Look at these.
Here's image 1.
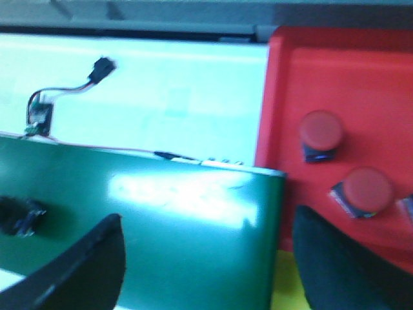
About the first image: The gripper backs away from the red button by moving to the left.
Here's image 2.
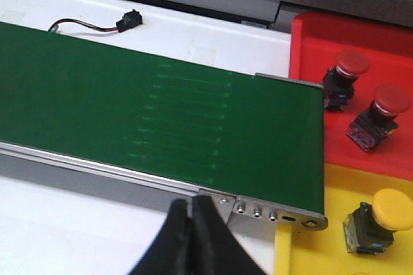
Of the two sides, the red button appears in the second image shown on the right.
